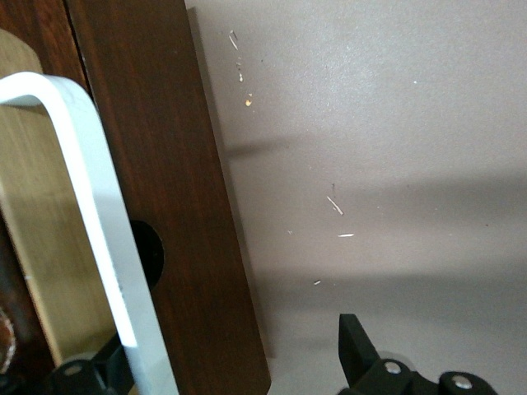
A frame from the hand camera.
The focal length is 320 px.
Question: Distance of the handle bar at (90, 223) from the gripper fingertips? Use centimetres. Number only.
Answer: 9

